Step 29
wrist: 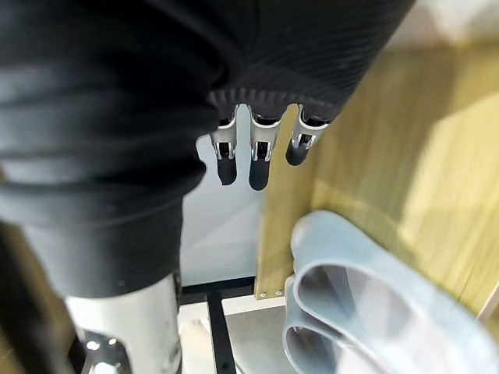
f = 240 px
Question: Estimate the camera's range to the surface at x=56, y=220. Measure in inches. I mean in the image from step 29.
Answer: 1.7

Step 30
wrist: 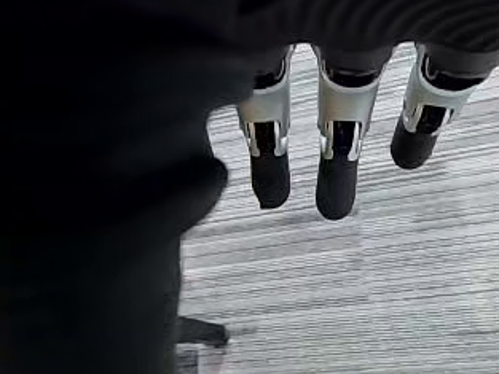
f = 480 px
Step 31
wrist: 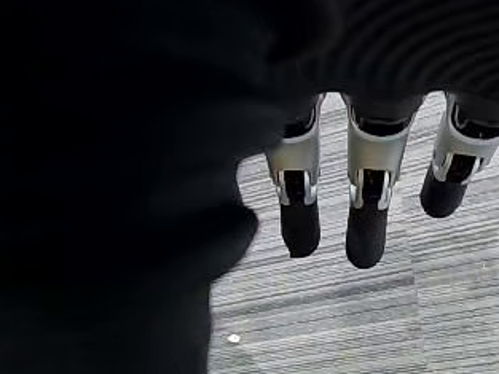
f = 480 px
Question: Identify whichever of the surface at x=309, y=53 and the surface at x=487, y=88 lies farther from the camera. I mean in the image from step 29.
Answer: surface at x=487, y=88

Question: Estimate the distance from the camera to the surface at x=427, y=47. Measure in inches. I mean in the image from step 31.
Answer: 2.8

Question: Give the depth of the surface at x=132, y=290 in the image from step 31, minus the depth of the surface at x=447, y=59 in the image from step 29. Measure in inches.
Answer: -3.4

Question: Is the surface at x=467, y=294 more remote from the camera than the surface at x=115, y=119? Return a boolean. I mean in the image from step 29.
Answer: true

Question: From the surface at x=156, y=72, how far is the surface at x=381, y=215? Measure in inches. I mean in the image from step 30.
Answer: 20.3

